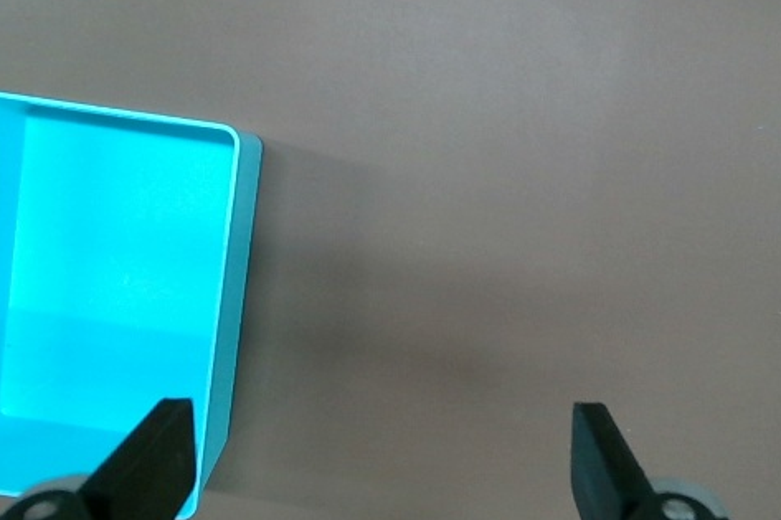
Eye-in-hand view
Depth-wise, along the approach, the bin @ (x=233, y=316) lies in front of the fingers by 0.399 m.
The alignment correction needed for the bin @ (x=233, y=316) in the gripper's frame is 0.162 m left and 0.100 m down.
